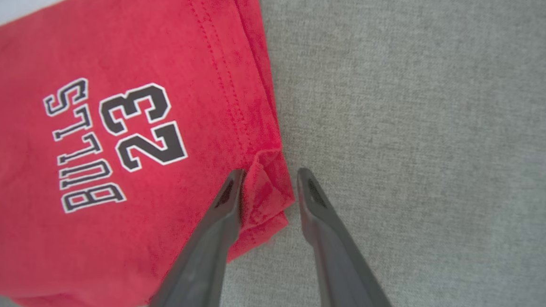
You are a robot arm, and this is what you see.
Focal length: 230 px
The camera depth at point (215, 191) is 10.7 centimetres.
The distance between the lens and point (482, 228) is 10.1 centimetres.
The camera's distance to point (240, 40) comes out to 10.3 centimetres.
In this image, the depth of point (57, 258) is roughly 11.7 centimetres.
The image puts point (410, 272) at a depth of 10.7 centimetres.
The straight-line distance between point (240, 40) and point (57, 258) is 14.3 centimetres.
The camera depth at point (96, 224) is 11.4 centimetres.
